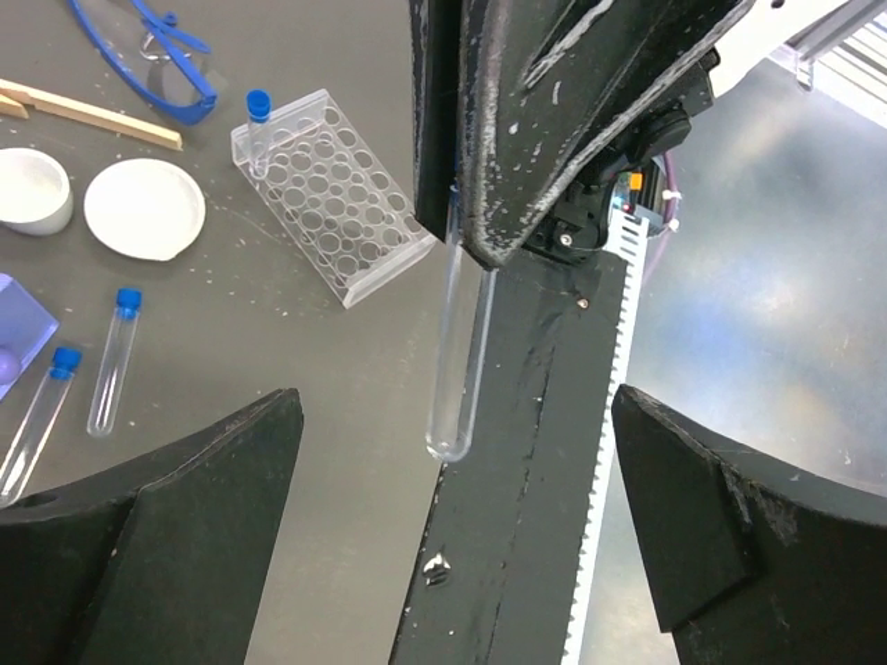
### If a box is put right beside the tan stick located at x=57, y=104 on its right-hand side in the picture, is it horizontally closer to the blue cap located at x=257, y=97 than the tan stick located at x=57, y=104 is?
yes

### Once the image is turned upside down by a half-turn rotation, is the blue cap located at x=257, y=97 on the left or right of the tan stick located at x=57, y=104?
left

### Is there more horizontal room between the white dish located at x=143, y=204 and the left edge of the photo than between it and the right edge?
no

